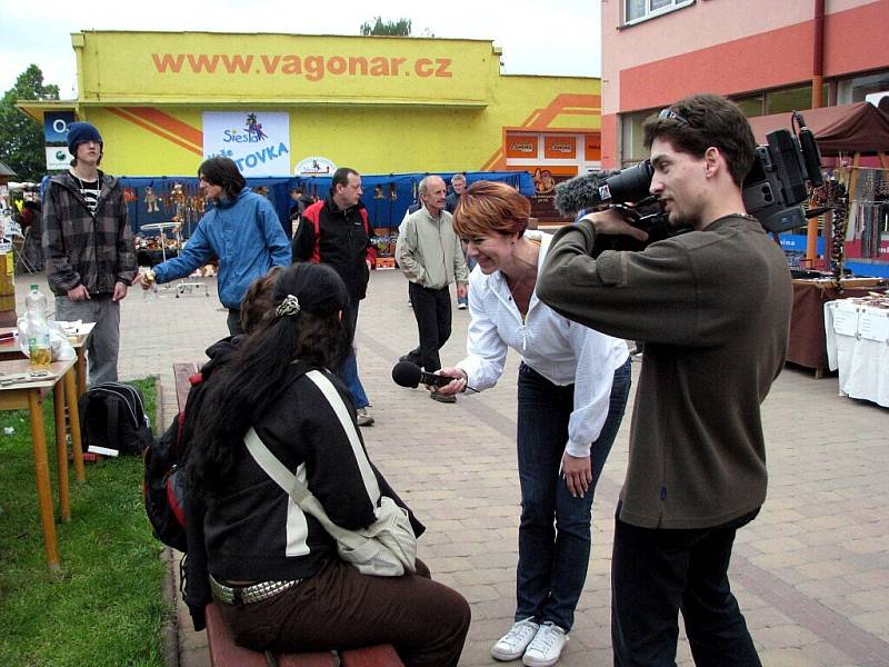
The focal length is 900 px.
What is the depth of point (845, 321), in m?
7.672
